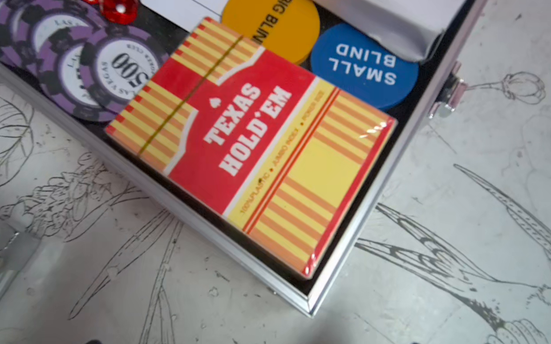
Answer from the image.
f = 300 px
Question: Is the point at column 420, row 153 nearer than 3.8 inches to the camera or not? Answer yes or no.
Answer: no

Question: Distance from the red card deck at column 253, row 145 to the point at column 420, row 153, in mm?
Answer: Approximately 91 millimeters.

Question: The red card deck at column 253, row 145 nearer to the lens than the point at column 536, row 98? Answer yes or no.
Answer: yes

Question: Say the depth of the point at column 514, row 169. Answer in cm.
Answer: Around 15.3 centimeters.

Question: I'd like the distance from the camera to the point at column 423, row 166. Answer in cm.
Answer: 15.2 centimeters.

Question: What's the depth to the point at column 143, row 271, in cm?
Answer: About 12.8 centimeters from the camera.

